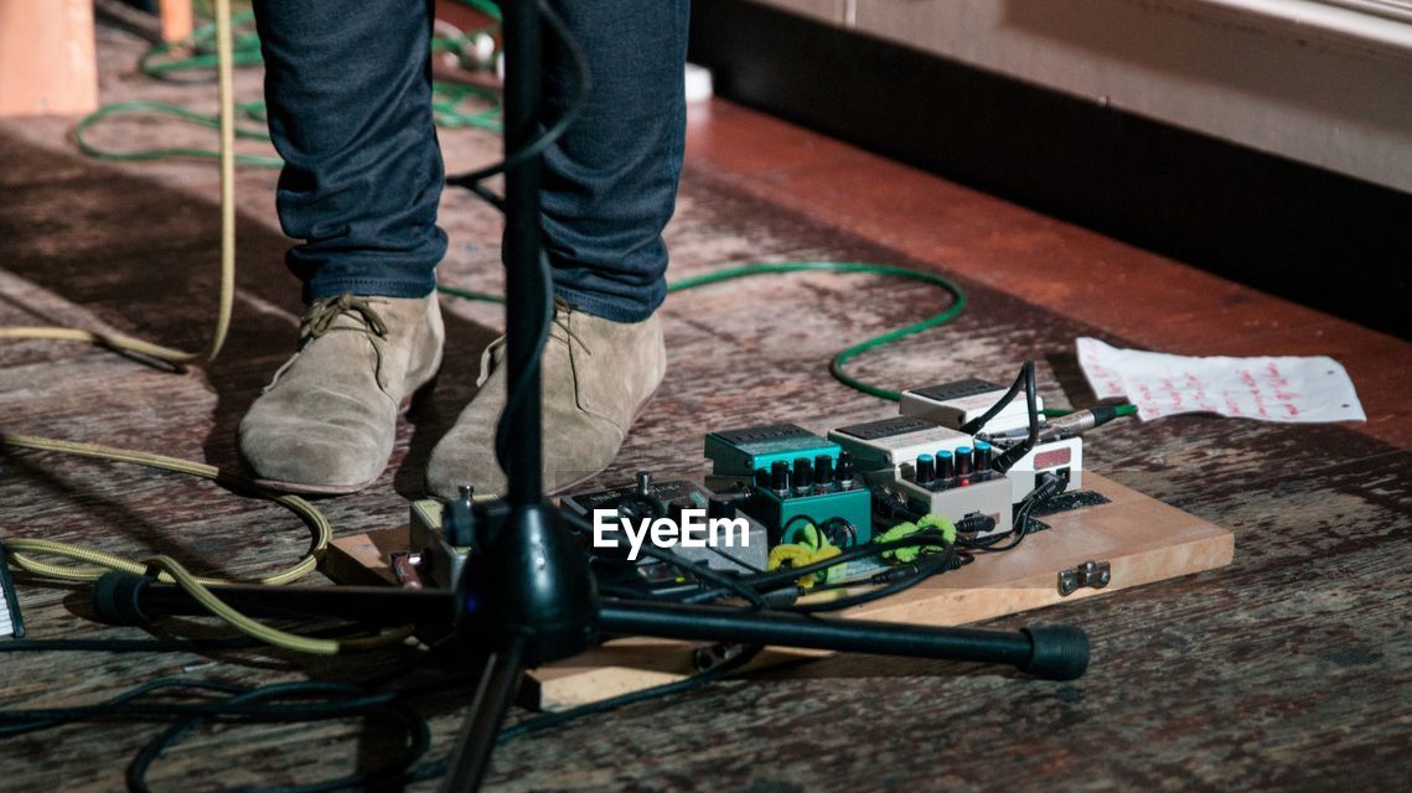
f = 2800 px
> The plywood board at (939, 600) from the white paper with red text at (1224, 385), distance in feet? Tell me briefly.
About 2.0 ft.
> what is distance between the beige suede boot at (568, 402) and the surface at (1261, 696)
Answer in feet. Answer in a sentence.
I'd say 1.9 ft.
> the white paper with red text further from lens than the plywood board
Yes
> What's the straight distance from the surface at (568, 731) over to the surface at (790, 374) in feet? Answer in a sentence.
They're about 2.3 ft apart.
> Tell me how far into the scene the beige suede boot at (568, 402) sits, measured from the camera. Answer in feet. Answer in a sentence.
Its depth is about 6.8 ft.
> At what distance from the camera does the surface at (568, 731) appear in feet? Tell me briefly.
Maybe 5.6 ft.
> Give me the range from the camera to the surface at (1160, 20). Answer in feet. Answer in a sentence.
The depth is 8.8 ft.
